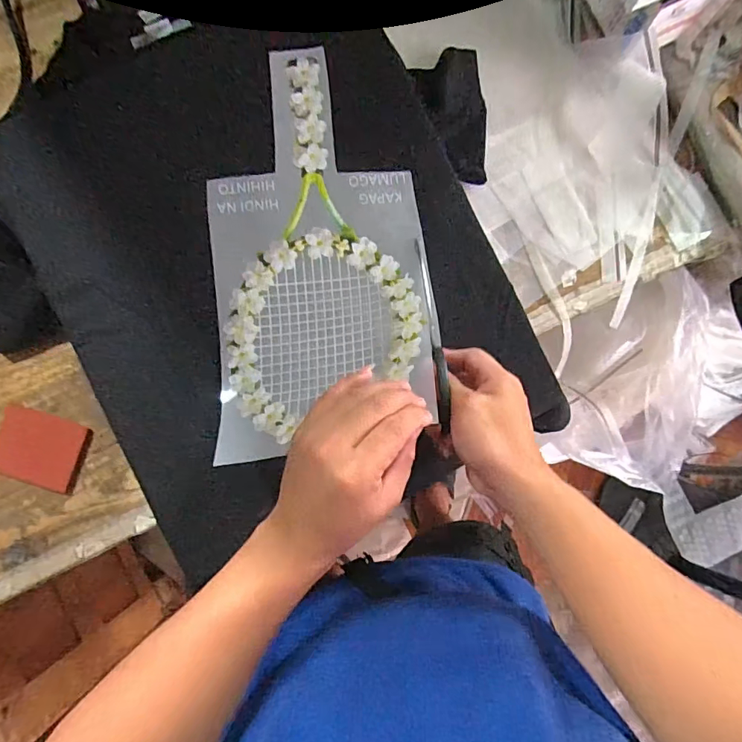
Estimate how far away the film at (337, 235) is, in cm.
40.8
